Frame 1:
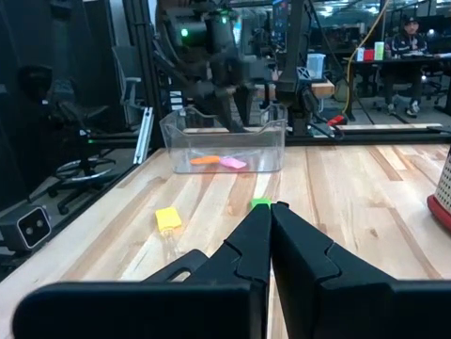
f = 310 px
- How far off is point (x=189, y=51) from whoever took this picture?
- 53.5 cm.
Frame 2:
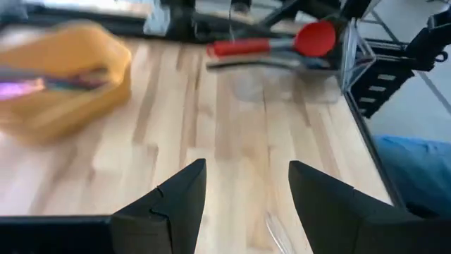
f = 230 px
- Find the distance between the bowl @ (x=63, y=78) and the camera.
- 35.4 cm.
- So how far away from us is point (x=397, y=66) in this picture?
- 57.1 cm.
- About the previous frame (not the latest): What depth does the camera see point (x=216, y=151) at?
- 60.8 cm.
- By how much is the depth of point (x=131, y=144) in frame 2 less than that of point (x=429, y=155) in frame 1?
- 26.8 cm.
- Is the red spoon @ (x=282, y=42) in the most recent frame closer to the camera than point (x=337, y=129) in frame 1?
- Yes.
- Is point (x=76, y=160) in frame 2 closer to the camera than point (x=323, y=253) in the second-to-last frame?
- No.
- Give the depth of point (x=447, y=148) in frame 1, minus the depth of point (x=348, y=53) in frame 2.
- 16.1 cm.
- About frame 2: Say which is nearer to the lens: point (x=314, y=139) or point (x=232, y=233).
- Point (x=232, y=233).
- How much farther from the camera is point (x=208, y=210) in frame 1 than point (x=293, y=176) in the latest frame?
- 39.0 cm.
